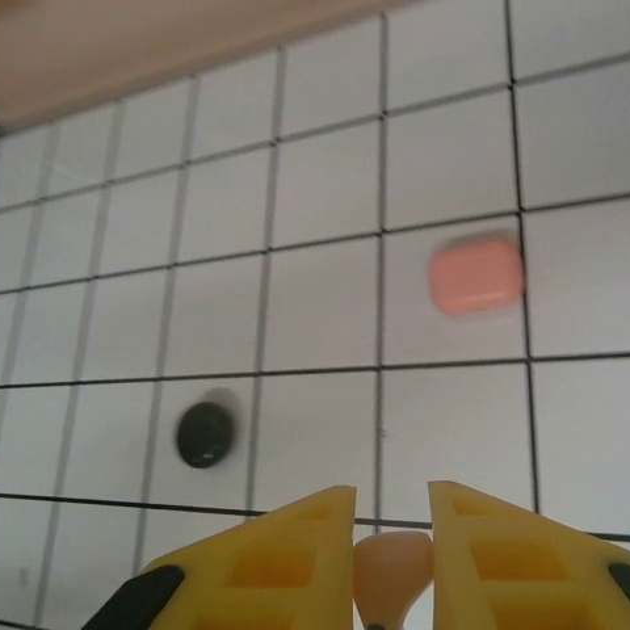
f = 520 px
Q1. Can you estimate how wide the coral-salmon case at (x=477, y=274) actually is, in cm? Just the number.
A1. 5.9

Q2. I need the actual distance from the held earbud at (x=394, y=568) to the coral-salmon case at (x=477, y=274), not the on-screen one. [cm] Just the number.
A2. 25.0

